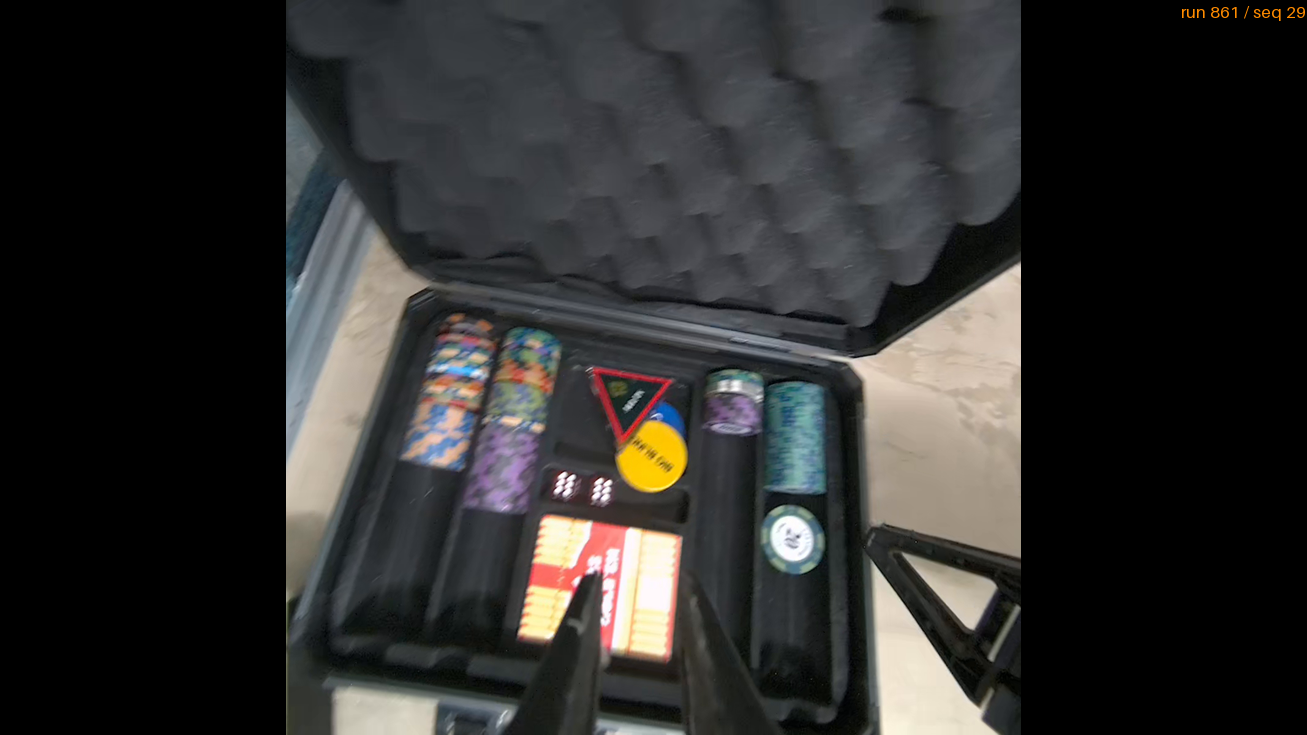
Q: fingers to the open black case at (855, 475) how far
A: about 22.4cm
